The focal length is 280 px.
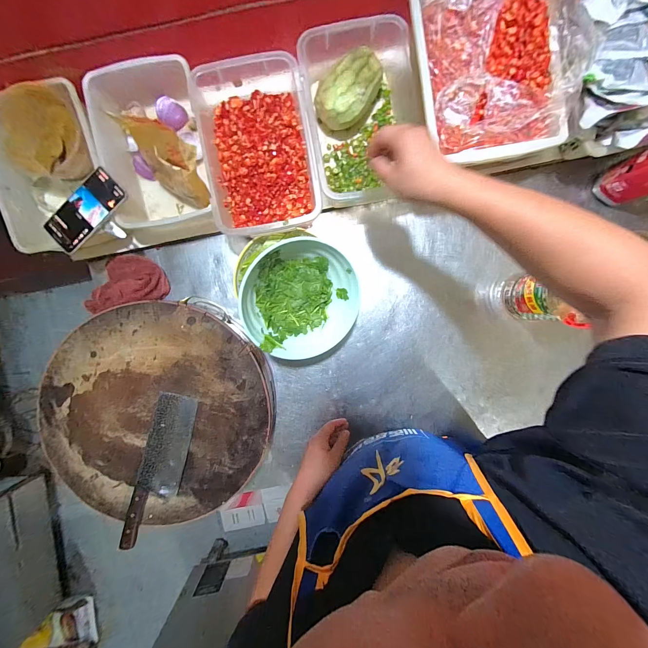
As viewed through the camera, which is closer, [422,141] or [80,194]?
[422,141]

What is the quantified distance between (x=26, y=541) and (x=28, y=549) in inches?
1.61

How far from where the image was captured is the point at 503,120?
0.472 m

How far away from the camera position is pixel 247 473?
595mm

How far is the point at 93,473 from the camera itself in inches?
23.31

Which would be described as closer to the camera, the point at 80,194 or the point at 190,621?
the point at 80,194

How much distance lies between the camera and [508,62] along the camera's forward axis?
0.462 m

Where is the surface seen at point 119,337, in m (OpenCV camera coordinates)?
(-0.419, 0.028, 0.581)

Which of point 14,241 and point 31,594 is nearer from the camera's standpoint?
point 14,241

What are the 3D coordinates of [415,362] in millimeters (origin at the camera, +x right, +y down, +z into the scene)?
(221, 92, 684)

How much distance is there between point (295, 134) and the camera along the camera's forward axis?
57.8 cm

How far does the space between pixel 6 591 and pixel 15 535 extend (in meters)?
0.192

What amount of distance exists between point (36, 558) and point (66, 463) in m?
1.237

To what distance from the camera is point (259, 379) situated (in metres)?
0.587

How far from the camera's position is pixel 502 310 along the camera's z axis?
67.2 cm

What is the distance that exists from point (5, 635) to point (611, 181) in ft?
8.196

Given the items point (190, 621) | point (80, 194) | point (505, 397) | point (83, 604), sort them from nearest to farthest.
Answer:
point (80, 194), point (505, 397), point (190, 621), point (83, 604)

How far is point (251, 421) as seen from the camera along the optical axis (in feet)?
1.955

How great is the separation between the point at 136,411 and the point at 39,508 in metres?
1.322

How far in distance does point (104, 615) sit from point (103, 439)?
66.10 inches

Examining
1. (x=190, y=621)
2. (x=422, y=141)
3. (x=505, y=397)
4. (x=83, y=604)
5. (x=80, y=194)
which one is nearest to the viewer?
(x=422, y=141)

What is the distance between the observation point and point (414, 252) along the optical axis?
0.667 meters

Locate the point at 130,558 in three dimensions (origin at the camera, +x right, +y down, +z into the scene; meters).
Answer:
(-1.018, 1.234, 1.488)
